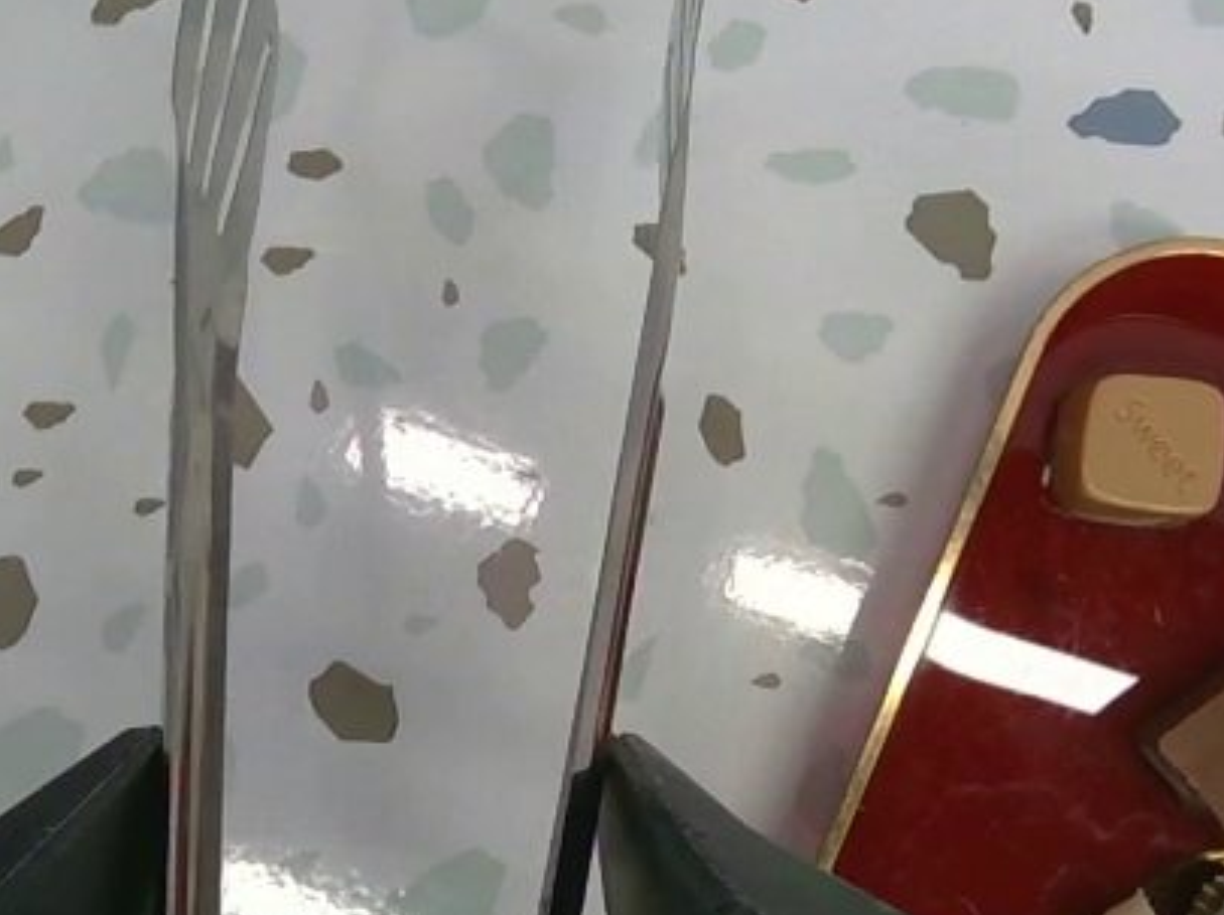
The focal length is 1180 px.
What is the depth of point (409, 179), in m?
0.236
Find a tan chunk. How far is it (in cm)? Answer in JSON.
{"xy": [1137, 436], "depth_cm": 20.7}
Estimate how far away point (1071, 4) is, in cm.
22.5
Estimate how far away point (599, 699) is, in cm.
22.3
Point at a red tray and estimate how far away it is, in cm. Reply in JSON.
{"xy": [1004, 813], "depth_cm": 21.6}
